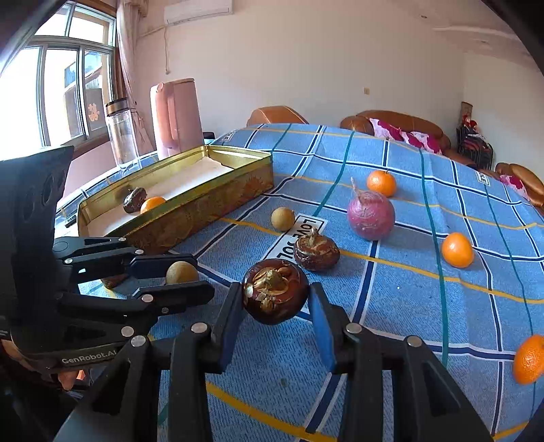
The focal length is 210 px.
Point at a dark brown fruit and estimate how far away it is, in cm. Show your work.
Position in the image: (276, 287)
Endpoints: (244, 293), (308, 289)
Span in the image = sqrt((308 - 244)^2 + (293 - 289)^2) = 64 px
Real span: about 3.6 cm
Depth = focal length * real span / span in the image = 210 * 3.6 / 64 = 11.8 cm
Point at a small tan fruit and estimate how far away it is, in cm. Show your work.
Position in the image: (282, 218)
Endpoints: (282, 206), (282, 231)
Span in the image = 231 - 206 = 25 px
Real span: about 2.6 cm
Depth = focal length * real span / span in the image = 210 * 2.6 / 25 = 21.8 cm
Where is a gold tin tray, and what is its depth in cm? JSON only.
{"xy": [155, 231], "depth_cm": 19.1}
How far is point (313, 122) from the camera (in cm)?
238.7
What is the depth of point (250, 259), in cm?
19.5
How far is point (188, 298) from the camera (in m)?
0.12
